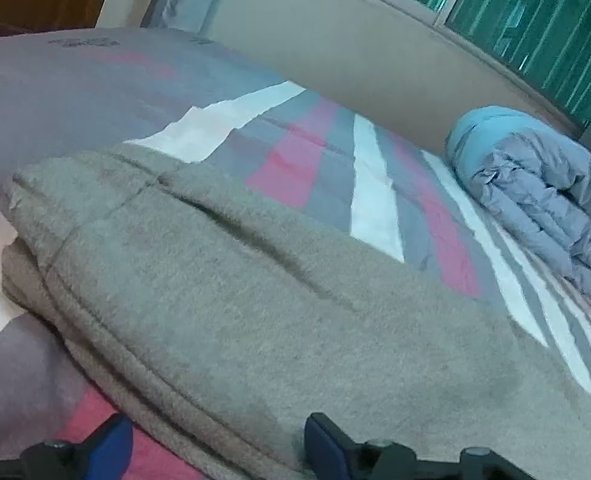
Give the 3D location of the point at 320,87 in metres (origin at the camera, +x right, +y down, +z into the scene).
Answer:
(0.100, -0.547, 1.560)

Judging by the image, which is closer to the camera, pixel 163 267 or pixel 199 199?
pixel 163 267

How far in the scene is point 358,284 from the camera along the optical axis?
0.25m

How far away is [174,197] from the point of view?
0.21 meters

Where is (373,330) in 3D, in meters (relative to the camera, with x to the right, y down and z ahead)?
(0.041, 0.046, 0.231)

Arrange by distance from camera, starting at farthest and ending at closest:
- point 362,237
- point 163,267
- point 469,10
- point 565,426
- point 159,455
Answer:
point 469,10 → point 362,237 → point 565,426 → point 163,267 → point 159,455

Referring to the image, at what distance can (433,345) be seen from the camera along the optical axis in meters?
0.25

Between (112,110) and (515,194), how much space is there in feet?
2.47

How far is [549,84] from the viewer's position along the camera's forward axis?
1549 mm

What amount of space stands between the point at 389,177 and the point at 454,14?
124.9 cm

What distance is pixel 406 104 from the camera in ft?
5.17

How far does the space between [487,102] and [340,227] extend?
1.47 metres

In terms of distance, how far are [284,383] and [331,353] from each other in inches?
1.42

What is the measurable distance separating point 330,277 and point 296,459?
0.373 feet

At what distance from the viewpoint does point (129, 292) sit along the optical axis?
0.500 feet

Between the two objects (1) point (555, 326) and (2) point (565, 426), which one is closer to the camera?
(2) point (565, 426)

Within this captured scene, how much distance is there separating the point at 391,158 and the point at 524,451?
631 millimetres

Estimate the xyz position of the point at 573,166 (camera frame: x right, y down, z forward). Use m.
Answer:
(0.573, -0.172, 0.798)

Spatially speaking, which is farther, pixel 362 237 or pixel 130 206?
pixel 362 237

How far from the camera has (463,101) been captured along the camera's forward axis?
5.134ft

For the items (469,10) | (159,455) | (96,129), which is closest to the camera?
(159,455)

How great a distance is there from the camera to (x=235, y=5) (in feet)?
4.77

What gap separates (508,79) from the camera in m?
1.53
